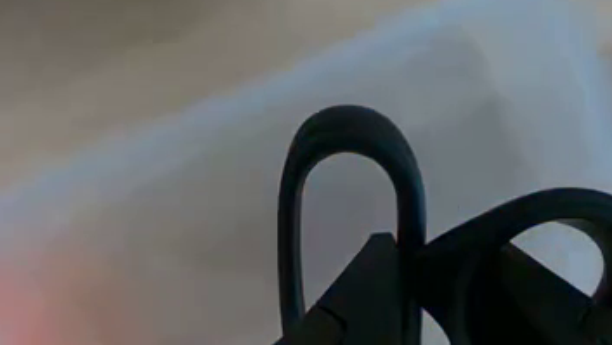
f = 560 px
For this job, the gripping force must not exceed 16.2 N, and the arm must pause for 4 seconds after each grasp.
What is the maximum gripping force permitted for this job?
The maximum permitted gripping force is 16.2 N.
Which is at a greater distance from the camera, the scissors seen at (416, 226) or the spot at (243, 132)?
the spot at (243, 132)
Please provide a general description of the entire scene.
Two black, rounded loops resembling scissor handles rise from the lower part of the view, with dark angular shapes near their base. Behind them is a blurred, pale grey area with a bluish edge, beyond which lies a brownish surface. A soft reddish patch is visible at the lower left.
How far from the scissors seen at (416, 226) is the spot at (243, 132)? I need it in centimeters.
5.1 cm
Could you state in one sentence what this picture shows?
The picture shows a close view of black loops that look like scissor handles in front of a blurred, pale grey background.
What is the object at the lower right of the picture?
It is a black, rounded loop that looks like a scissor handle.
